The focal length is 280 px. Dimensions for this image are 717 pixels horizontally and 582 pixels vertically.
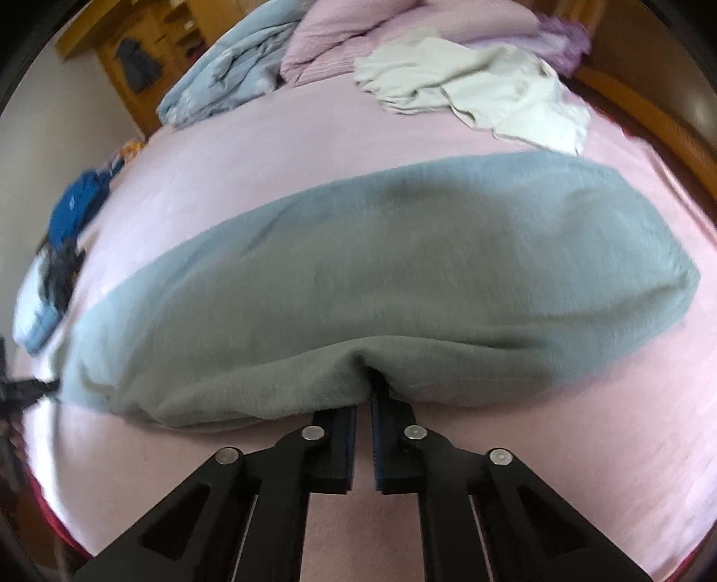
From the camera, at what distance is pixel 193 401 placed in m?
0.135

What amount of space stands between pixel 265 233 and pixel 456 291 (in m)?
0.133

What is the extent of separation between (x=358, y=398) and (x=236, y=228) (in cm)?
15.9

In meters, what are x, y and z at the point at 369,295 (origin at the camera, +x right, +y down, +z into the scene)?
(0.005, -0.006, 0.143)

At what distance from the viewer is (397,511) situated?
109 mm

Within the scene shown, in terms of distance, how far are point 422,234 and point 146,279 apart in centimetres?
24.8

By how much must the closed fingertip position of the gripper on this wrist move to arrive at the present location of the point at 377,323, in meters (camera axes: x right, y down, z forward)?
(0.007, -0.029, 0.004)

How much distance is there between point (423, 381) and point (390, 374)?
0.046 ft

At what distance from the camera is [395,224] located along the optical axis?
16.4 centimetres

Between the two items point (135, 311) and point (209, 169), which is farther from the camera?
point (209, 169)

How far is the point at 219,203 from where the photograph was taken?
0.280m

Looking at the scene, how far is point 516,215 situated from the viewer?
0.154 meters

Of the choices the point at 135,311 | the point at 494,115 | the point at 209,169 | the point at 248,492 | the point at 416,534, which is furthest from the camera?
the point at 209,169

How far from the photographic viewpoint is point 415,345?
114mm

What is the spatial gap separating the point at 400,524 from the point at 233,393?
0.108 metres

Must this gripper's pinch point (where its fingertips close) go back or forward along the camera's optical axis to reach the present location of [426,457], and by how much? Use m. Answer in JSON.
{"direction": "back", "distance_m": 0.060}

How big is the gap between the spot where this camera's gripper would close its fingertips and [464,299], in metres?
0.066

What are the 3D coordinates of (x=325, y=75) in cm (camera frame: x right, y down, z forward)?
(-7.8, -52.4, 46.2)

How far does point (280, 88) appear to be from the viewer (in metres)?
0.539

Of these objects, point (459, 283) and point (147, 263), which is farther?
point (147, 263)

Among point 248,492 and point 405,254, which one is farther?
point 405,254

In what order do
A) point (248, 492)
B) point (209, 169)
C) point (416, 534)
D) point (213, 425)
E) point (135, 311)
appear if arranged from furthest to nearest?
point (209, 169)
point (135, 311)
point (213, 425)
point (416, 534)
point (248, 492)

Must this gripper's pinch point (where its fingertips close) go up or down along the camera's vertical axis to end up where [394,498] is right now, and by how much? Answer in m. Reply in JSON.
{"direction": "down", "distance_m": 0.057}

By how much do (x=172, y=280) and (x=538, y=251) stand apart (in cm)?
26.8

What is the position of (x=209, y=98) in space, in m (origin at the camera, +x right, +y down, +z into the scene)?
(-0.419, -0.582, 0.520)

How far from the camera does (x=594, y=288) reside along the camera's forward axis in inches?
4.89

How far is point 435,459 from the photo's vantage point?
6.8 cm
